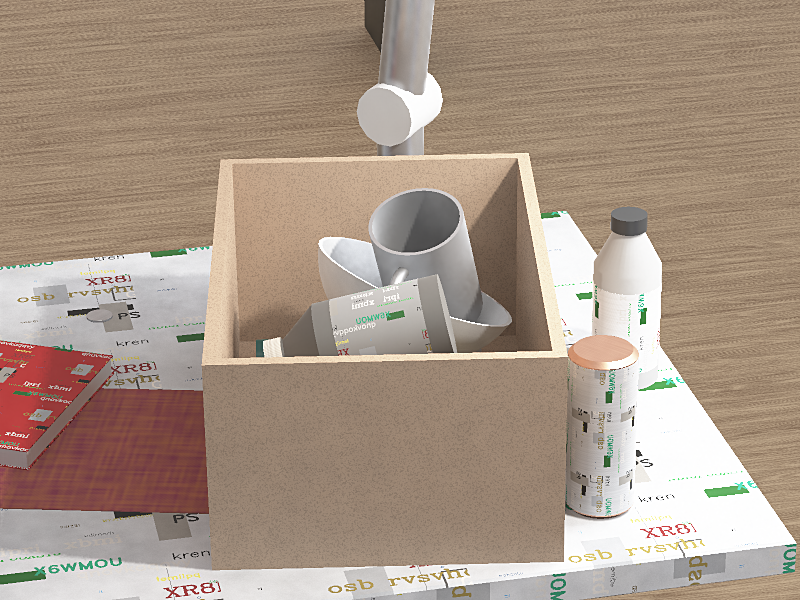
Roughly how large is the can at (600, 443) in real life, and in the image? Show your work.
Real span ≈ 14.0 cm
Endpoints: (598, 518), (604, 335)
Span in the image = sqrt((604 - 598)^2 + (518 - 335)^2) = 183 px
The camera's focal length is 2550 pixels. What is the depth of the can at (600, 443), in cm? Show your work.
Depth = focal length * real span / span in the image = 2550 * 14.0 / 183 = 195.1 cm
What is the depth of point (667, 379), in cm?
214.7
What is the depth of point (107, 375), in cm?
215.6
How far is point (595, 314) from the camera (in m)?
2.120
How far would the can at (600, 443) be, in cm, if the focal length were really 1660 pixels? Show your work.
Depth = focal length * real span / span in the image = 1660 * 14.0 / 183 = 127.0 cm
